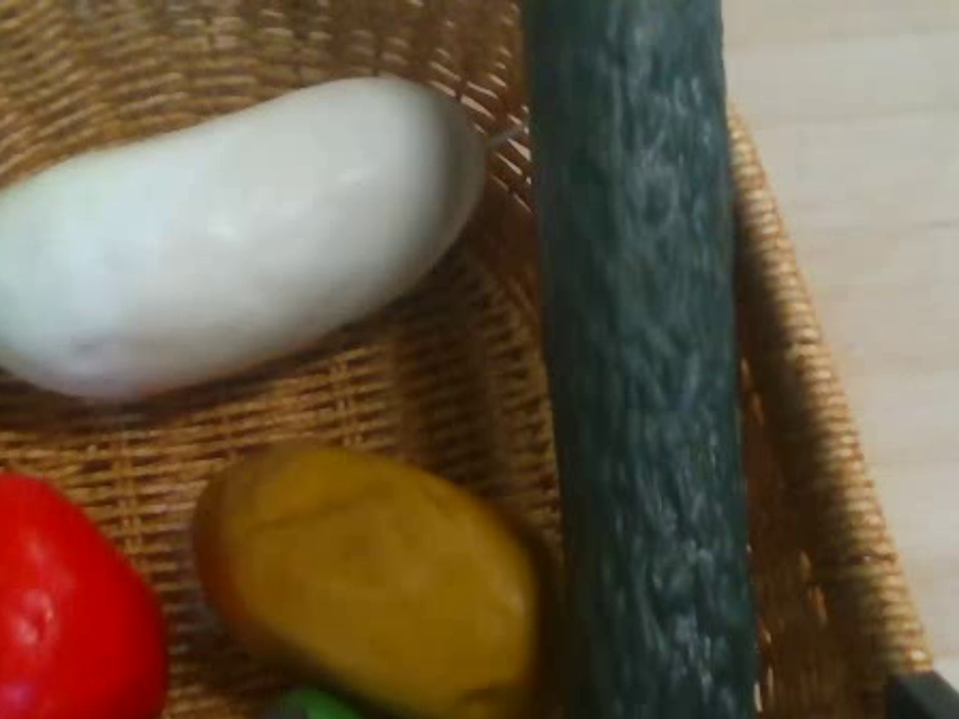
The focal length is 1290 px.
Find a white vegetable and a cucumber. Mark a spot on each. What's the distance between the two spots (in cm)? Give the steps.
White vegetable: at (168, 262), depth ≈ 28.4 cm
Cucumber: at (630, 86), depth ≈ 22.7 cm
Difference in the image plane ≈ 9.1 cm
Depth difference = 28.4 − 22.7 = 5.7 cm
Straight-line distance = √(difference in the image plane² + depth difference²) = √(9.1² + 5.7²) = 10.7 cm
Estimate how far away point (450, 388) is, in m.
0.329
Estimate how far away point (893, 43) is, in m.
0.347
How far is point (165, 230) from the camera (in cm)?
28.4
